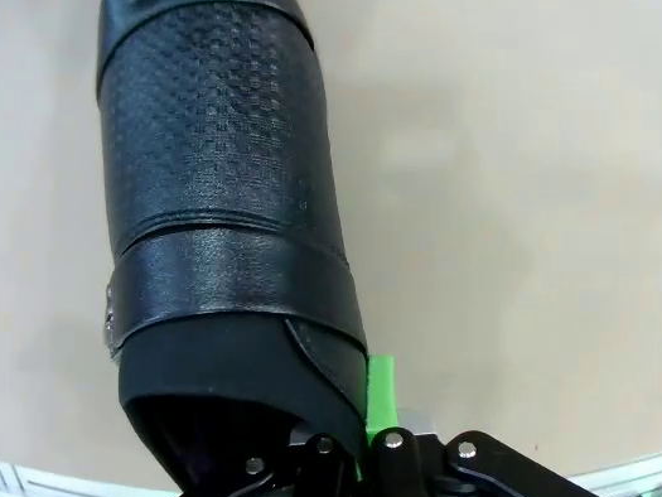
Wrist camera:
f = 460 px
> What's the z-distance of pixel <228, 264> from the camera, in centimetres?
10.7cm
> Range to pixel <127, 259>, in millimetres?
113mm
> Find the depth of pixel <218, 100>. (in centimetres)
11.6cm
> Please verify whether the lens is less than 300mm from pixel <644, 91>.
yep
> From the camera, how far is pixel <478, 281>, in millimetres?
200mm
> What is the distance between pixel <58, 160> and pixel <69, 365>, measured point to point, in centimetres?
10.4cm
